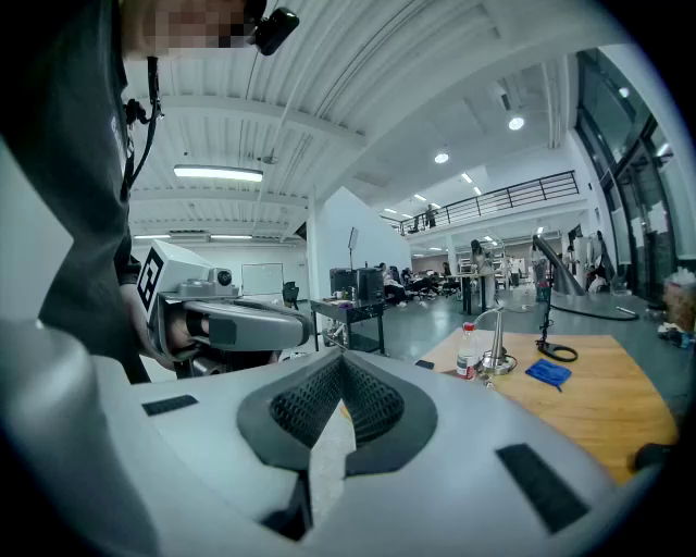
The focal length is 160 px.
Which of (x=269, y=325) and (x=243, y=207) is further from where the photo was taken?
(x=243, y=207)

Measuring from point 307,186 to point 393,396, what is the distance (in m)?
3.237

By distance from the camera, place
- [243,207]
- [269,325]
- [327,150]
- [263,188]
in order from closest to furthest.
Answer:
[269,325]
[327,150]
[263,188]
[243,207]

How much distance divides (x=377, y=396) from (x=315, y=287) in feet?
9.887

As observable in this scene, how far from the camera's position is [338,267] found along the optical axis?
10.892 feet

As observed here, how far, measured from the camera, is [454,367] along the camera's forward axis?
1.854 ft

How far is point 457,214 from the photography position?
15.230 ft

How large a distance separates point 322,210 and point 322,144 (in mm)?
1422

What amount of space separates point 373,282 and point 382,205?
2271mm

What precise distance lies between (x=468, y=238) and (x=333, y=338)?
16.903ft

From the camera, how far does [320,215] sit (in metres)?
3.079

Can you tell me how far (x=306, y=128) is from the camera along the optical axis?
135.0cm

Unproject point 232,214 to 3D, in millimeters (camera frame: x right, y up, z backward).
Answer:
(-2865, 1502, -3466)

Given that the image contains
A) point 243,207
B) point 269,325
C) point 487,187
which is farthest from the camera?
point 487,187

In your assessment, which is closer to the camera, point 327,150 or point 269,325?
point 269,325

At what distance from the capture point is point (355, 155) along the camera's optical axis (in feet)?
6.046

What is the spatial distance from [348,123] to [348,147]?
0.288 m

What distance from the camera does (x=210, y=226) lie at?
11.463ft

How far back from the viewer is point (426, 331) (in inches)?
94.29

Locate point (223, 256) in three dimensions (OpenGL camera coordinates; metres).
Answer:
(-3.507, 0.538, -3.997)

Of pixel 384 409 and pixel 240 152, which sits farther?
pixel 240 152

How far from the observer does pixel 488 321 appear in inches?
85.01

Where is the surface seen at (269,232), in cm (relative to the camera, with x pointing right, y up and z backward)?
(-226.1, 124.2, -440.9)
